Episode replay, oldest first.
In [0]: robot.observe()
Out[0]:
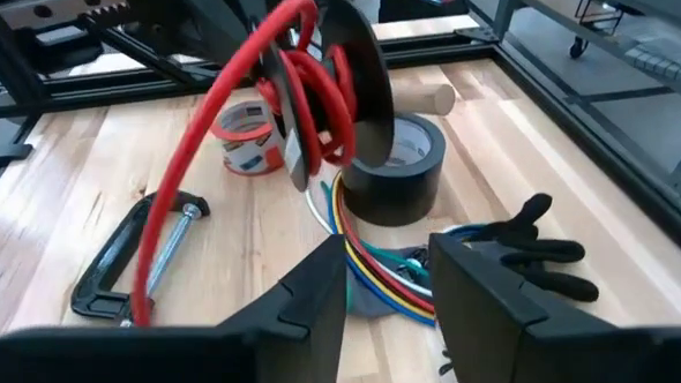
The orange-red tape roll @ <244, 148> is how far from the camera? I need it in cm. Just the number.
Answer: 43.1
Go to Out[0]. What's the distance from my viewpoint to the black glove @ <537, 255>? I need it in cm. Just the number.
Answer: 32.8
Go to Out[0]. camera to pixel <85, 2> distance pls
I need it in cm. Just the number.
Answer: 17.0
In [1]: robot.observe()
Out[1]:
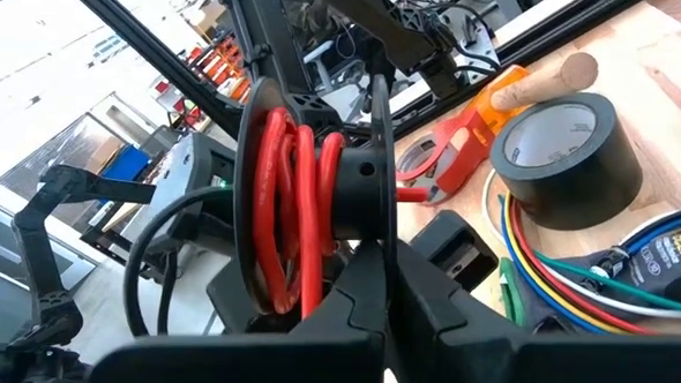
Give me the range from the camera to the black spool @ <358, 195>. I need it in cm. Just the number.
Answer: 10.1
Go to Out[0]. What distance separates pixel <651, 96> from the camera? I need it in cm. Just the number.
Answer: 199.5
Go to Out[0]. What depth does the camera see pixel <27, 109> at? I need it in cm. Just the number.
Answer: 57.0
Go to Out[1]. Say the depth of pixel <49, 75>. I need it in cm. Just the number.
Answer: 425.3
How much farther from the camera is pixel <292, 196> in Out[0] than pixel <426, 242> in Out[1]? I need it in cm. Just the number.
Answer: 24.5
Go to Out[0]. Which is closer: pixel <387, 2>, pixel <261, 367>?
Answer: pixel <261, 367>
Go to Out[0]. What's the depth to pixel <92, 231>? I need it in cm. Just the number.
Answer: 40.8
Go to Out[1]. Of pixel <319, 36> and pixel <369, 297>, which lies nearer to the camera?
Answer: pixel <369, 297>
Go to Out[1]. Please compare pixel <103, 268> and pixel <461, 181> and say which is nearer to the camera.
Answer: pixel <461, 181>
